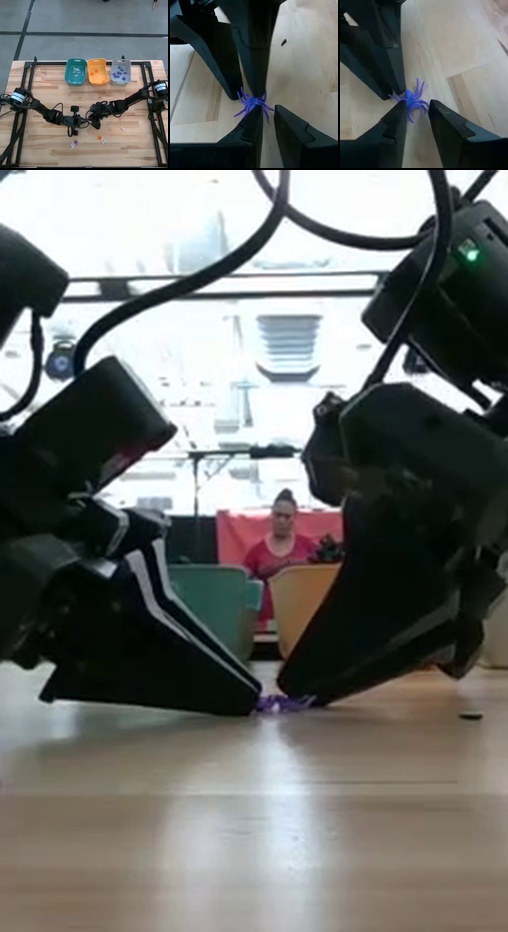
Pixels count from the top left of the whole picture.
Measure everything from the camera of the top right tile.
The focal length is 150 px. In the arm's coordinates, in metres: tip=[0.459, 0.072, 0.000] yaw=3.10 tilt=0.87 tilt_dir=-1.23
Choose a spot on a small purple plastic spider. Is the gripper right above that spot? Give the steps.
Small purple plastic spider: at (411, 100)
Going straight down, the gripper lands at: (423, 110)
Gap right in the image ≈ -0.008 m
Gap up in the image ≈ 0.009 m
Image right, in the arm's axes = (cos(yaw), sin(yaw)) = (cos(3.10), sin(3.10)) = (-0.999, 0.042)
Image up, in the arm's axes = (-sin(yaw), cos(yaw)) = (-0.042, -0.999)
Move = gap right · image right + gap up · image up = -0.008 · (-0.999, 0.042) + 0.009 · (-0.042, -0.999) = (0.008, -0.009) m
Target = tip + move = (0.459, 0.072) + (0.008, -0.009) = (0.467, 0.063) m
Distance to move = √(0.008² + (-0.009)²) = 0.012 m
Lined up (within 0.02 m)? 0.012 < 0.02, so yes
